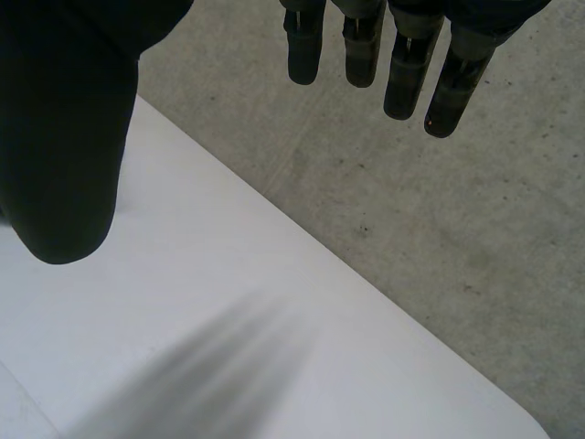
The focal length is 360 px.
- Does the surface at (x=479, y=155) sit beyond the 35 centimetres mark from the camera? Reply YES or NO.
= YES
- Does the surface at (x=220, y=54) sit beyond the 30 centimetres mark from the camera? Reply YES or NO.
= YES
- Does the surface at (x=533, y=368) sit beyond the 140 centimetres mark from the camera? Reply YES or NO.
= NO
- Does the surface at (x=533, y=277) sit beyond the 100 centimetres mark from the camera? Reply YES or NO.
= NO
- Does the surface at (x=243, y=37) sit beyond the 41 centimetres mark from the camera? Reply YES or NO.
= YES
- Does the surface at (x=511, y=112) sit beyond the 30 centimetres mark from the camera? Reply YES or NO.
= YES
